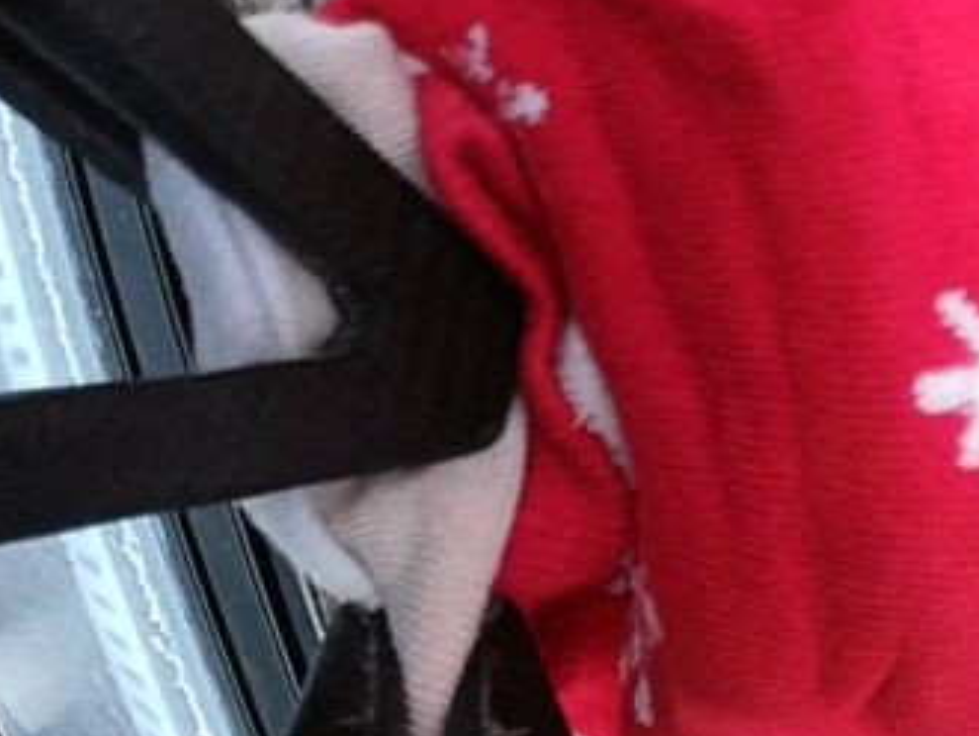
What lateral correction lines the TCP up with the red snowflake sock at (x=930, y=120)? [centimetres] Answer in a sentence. I need to move sideways to line up with the red snowflake sock at (x=930, y=120), and the move is 3.0 cm to the right.
